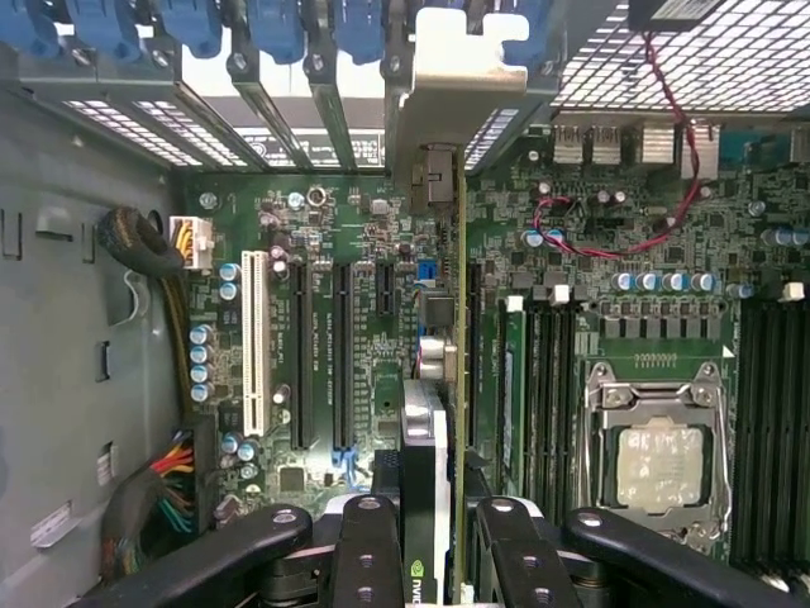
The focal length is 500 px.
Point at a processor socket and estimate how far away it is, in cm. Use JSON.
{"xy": [658, 461], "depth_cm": 24.6}
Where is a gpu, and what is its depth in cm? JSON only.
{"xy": [428, 430], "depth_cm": 12.8}
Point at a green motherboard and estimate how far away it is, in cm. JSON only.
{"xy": [317, 227], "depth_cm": 24.1}
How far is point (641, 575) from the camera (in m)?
0.089
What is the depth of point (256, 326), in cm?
23.1
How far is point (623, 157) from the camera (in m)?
0.230
